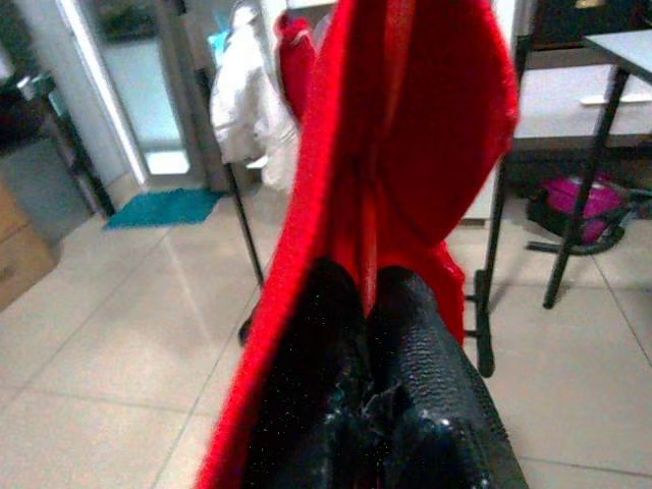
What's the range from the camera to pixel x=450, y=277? 12.8 cm
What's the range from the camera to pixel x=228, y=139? 87.2 cm
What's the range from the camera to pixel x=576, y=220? 93.8 cm
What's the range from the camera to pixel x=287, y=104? 79.9 cm
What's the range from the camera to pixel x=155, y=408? 102.3 cm
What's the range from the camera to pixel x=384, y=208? 11.2 cm
